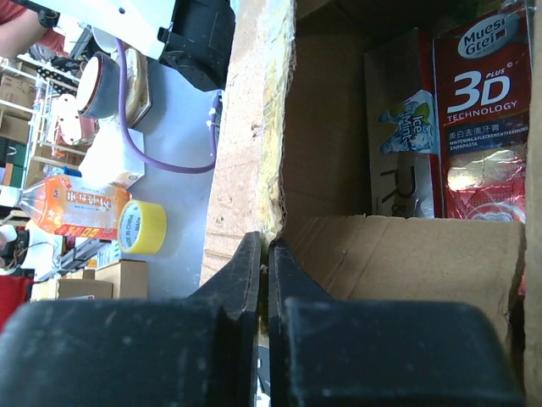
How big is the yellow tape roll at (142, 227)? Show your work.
True size ~ 8.5 cm
Opposite edges: (139, 253), (144, 202)
Size in the image = sqrt((144 - 139)**2 + (253 - 202)**2) = 51 px
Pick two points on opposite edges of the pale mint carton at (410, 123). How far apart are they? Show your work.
True size ~ 4.8 cm
Opposite edges: (368, 126), (436, 122)
Size in the image = sqrt((436 - 368)**2 + (126 - 122)**2) = 68 px
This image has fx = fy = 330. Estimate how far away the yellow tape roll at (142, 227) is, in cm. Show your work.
Depth = focal length * true size / size in the image = 330 * 8.5 / 51 = 55.0 cm
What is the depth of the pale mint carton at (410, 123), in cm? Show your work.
Depth = focal length * true size / size in the image = 330 * 4.8 / 68 = 23.3 cm
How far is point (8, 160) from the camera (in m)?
2.86
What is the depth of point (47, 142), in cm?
264.9
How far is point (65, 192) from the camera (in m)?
0.56
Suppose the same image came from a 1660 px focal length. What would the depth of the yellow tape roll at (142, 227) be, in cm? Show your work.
Depth = focal length * true size / size in the image = 1660 * 8.5 / 51 = 276.7 cm
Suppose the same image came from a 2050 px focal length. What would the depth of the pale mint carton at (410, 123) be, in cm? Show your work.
Depth = focal length * true size / size in the image = 2050 * 4.8 / 68 = 144.7 cm
